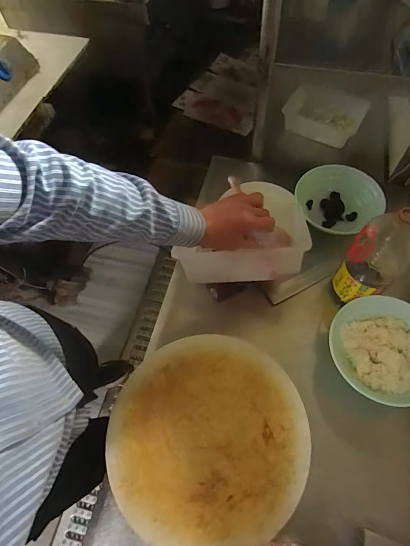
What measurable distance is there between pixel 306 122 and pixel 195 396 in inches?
43.85

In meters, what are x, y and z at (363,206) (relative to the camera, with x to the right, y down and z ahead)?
(0.418, -0.174, 0.850)

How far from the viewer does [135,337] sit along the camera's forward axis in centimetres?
154.9

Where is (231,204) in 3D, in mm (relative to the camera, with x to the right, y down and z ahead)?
(45, -114, 547)

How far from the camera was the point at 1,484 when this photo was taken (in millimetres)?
304

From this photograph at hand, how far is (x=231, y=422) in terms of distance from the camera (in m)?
0.635

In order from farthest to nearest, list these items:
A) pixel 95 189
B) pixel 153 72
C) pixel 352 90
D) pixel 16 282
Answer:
1. pixel 153 72
2. pixel 16 282
3. pixel 352 90
4. pixel 95 189

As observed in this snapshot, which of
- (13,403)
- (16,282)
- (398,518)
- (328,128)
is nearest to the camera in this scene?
(13,403)

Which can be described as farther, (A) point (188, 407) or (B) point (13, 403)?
(A) point (188, 407)

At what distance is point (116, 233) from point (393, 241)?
518 millimetres

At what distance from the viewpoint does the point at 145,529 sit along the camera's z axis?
556mm

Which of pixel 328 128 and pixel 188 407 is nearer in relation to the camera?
pixel 188 407

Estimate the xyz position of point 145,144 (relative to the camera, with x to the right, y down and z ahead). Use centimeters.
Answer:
(-41.5, -90.9, 233.6)

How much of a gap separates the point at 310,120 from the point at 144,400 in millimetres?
1164

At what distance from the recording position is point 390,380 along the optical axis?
0.629 m

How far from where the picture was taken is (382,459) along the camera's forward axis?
61.4 centimetres

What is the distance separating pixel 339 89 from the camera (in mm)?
1150

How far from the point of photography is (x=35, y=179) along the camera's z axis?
35.0 cm

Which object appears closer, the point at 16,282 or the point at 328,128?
the point at 328,128

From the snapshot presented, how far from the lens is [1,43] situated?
123.5cm

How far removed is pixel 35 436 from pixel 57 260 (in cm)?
143.8

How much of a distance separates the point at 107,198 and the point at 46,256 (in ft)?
4.591

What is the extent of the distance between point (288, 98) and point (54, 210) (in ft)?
3.713
